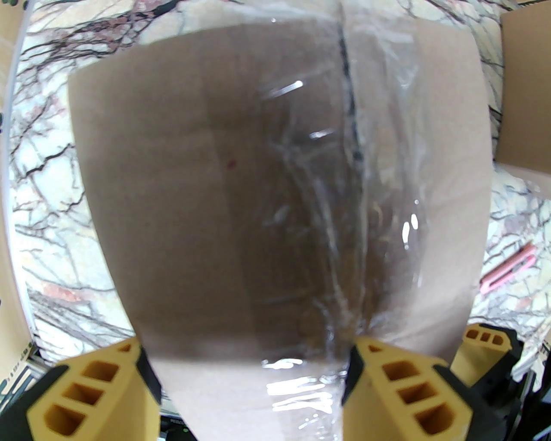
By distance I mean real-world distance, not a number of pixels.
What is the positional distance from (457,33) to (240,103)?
3.26 inches

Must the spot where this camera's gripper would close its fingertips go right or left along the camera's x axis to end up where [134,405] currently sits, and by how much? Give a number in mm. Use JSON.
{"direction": "left", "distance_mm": 22}

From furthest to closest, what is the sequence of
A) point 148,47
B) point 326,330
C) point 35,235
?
point 35,235 > point 326,330 > point 148,47

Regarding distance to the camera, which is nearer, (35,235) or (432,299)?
(432,299)

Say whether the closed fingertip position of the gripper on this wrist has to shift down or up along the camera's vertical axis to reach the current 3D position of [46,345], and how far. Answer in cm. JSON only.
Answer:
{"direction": "down", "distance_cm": 15.8}

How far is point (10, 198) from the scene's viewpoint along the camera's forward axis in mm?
255

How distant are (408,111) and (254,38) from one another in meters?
0.05

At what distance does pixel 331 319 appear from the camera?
0.08m

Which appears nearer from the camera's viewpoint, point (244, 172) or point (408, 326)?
point (244, 172)

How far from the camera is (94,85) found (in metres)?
0.06

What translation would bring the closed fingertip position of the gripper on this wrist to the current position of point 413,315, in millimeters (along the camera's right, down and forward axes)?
(69, -5, 0)

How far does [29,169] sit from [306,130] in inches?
12.51

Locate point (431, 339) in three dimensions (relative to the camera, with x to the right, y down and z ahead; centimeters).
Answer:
(8.0, 5.7, 9.7)

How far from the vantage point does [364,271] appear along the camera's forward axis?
8.4 centimetres

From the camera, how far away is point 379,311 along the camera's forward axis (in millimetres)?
89

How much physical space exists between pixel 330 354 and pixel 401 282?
0.03 metres

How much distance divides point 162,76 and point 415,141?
0.242ft

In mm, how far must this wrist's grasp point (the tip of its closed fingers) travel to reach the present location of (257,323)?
18

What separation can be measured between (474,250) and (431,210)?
32mm

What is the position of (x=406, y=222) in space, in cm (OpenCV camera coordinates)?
(4.9, 0.3, 8.1)

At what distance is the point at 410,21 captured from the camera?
65 millimetres

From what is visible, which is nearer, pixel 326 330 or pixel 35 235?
pixel 326 330

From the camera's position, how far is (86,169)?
0.224 feet

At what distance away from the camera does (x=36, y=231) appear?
0.866ft

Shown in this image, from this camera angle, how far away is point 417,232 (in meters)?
0.08

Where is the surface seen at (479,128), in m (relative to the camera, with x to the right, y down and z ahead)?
(0.082, -0.029, 0.072)

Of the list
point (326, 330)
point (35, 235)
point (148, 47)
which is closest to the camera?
point (148, 47)
